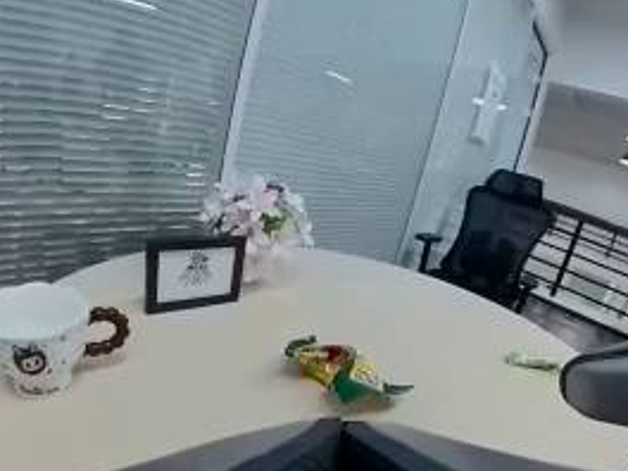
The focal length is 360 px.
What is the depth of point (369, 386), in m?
0.390
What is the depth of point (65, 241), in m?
0.656
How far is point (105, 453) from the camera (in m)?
0.253
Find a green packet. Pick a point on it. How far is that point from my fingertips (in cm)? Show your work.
Where the fingertips would meet: pixel (362, 414), depth ≈ 11.0 cm
Green packet: pixel (334, 365), depth ≈ 40.8 cm
Forward = object depth - fingertip depth = 40.8 - 11.0 = 29.8 cm
Right of the fingertips ≈ -1.2 cm
Down from the fingertips ≈ 8.2 cm
Distance = sqrt(forward^2 + right^2 + down^2) = sqrt(29.8^2 + (-1.2)^2 + 8.2^2) = 30.9 cm
